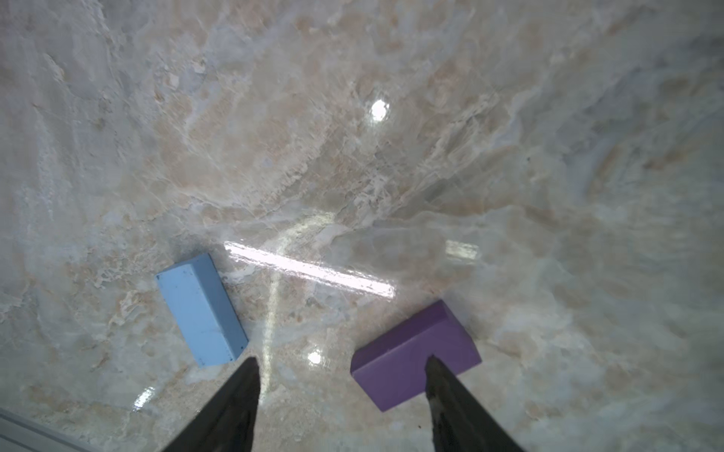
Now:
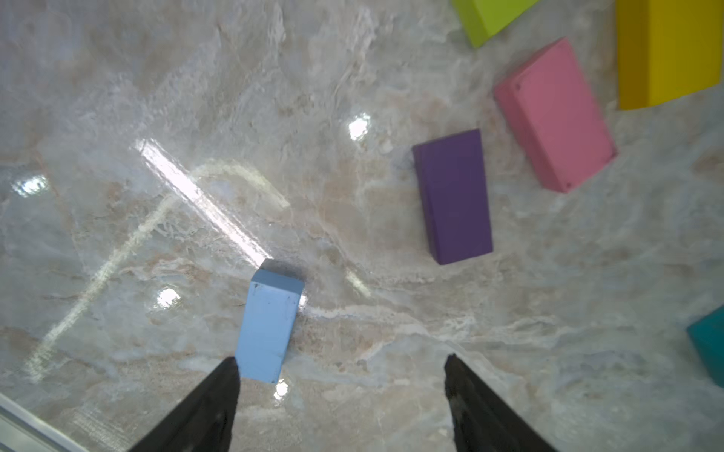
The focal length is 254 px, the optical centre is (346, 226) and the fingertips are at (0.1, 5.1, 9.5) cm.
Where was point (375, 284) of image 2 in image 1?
[260, 213]
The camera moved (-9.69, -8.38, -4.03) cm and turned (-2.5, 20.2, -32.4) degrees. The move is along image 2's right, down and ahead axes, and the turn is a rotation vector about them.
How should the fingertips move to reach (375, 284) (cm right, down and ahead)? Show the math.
Match in image 1: (260, 213)
Lens distortion: small
Without the rotation = (260, 213) rotated by (2.5, -20.2, 32.4) degrees = (176, 117)
Disparity in x = 176 - 375 = -199 px
Pixels from centre = 176 - 346 = -170 px
Depth = (focal length · move right - pixels from centre · move ahead) / disparity = (254 · (-9.69) - (-170) · (-4.03)) / (-199) = (-2461.26 - 685.1) / (-199) = -3146.36 / (-199) = 15.8 cm
Right of the camera ≈ 1.8 cm
Down from the camera ≈ 3.4 cm
From the fingertips = (right, down, depth) - fingertips = (1.8, 3.4, 15.8) - (0.1, 5.1, 9.5) = (1.7, -1.7, 6.3) cm
Between the fingers? no
